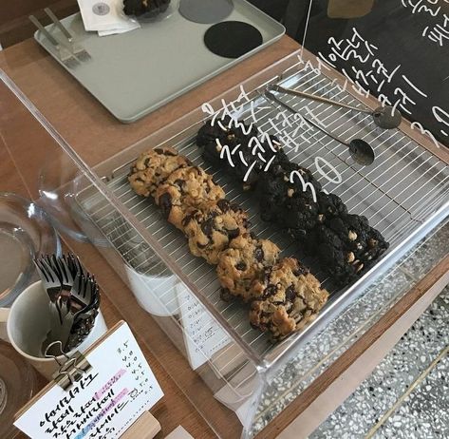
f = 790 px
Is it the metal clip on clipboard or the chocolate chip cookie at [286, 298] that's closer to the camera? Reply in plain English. In the comparison between the metal clip on clipboard and the chocolate chip cookie at [286, 298], the closer to the camera is the metal clip on clipboard.
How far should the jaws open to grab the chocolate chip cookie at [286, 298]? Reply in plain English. Side to side, the width of the chocolate chip cookie at [286, 298] is about 87 millimetres.
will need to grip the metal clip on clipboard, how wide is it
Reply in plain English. The physical width of the metal clip on clipboard comes out to 35 millimetres.
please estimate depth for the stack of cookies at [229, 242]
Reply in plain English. The stack of cookies at [229, 242] has a depth from the camera of 981 millimetres.
